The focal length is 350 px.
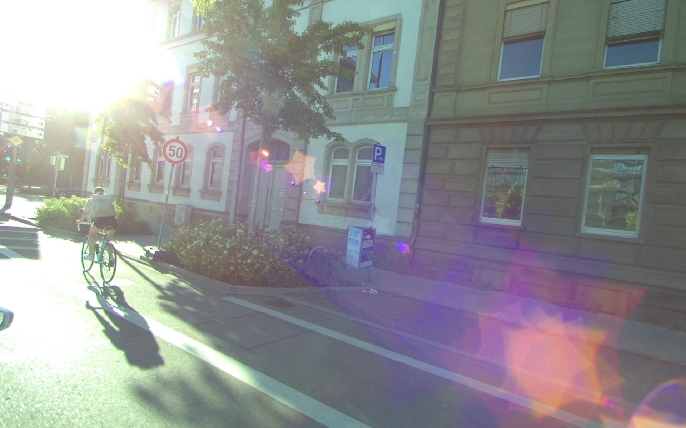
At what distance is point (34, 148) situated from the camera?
6074 cm

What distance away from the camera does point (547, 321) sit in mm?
6542

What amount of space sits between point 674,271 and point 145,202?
21.3 meters

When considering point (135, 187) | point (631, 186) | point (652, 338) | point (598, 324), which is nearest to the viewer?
point (652, 338)

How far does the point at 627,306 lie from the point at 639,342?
6.58 feet

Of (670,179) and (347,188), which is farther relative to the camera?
(347,188)

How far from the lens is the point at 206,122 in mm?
16494

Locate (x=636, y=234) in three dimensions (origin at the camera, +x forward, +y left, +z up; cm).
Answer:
(769, -636, -24)

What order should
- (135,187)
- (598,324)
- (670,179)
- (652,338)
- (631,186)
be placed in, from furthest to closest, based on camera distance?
(135,187)
(631,186)
(670,179)
(598,324)
(652,338)

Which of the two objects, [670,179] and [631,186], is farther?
[631,186]

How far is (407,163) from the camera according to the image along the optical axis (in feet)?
34.5

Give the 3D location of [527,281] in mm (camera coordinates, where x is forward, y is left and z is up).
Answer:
(8546, -4441, -1354)

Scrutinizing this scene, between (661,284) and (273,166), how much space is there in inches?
488

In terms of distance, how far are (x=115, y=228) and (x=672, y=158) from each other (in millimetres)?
10818

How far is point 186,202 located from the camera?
1710 cm

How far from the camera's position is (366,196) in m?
11.6

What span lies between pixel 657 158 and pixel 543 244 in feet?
9.05

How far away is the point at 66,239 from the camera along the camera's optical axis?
33.5ft

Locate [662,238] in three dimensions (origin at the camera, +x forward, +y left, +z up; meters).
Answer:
(7.27, -6.56, -0.30)

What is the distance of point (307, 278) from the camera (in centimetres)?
748

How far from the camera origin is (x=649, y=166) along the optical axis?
25.1ft

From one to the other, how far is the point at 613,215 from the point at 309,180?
8.93 m

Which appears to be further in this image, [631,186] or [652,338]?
[631,186]
